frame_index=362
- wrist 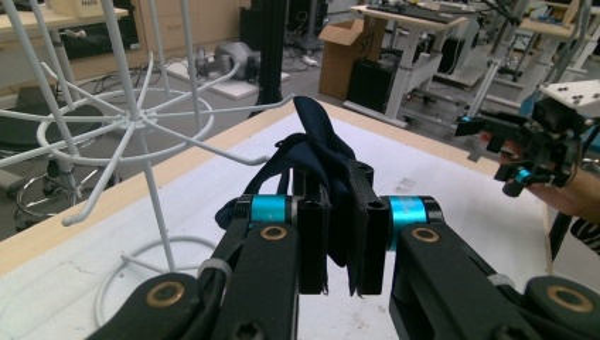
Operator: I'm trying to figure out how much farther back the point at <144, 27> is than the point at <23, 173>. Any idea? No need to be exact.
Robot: 1.1 meters.
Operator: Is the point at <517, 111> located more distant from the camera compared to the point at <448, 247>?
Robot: Yes.
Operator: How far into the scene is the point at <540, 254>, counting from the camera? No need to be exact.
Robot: 0.4 meters.
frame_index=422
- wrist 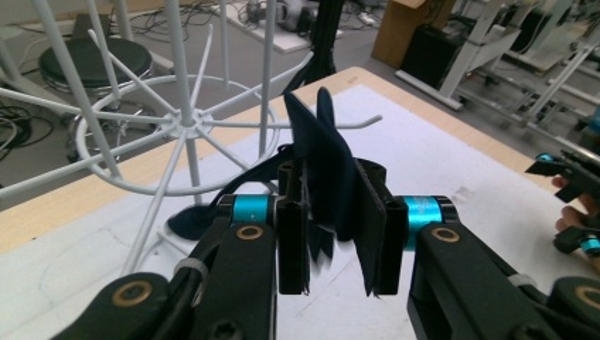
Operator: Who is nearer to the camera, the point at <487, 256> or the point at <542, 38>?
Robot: The point at <487, 256>.
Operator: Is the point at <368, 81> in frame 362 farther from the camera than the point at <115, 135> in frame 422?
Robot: Yes.
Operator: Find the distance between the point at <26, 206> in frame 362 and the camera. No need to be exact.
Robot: 1.2 meters.
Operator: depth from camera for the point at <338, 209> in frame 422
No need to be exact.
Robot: 0.1 meters.
